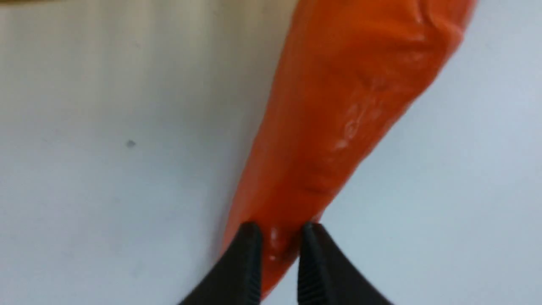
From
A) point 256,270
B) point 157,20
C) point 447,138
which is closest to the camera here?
point 256,270

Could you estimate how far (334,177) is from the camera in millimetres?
112

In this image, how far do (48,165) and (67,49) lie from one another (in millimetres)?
41

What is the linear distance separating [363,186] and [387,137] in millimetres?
20

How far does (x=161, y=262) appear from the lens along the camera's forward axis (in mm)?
148

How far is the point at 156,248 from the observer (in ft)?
0.477

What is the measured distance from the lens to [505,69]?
0.129m

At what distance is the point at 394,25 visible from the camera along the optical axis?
3.93 inches

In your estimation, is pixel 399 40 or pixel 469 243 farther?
pixel 469 243

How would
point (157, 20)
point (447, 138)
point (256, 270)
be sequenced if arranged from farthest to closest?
point (447, 138) → point (157, 20) → point (256, 270)

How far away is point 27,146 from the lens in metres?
0.128

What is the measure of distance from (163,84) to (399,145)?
84 millimetres

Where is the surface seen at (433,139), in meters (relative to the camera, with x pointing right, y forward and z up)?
(0.057, 0.137, 0.006)

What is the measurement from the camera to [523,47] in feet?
0.415

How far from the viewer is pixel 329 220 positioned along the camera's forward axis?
0.146 meters

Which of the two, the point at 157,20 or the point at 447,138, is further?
the point at 447,138

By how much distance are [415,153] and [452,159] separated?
0.014m

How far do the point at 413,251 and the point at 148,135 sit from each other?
0.110m

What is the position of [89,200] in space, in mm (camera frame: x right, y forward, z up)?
(-65, 137, -15)

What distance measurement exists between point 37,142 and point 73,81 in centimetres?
2.6

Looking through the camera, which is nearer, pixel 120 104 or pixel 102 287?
pixel 120 104

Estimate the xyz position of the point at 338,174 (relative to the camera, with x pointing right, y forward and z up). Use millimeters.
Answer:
(19, 112, -5)

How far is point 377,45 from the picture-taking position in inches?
3.94
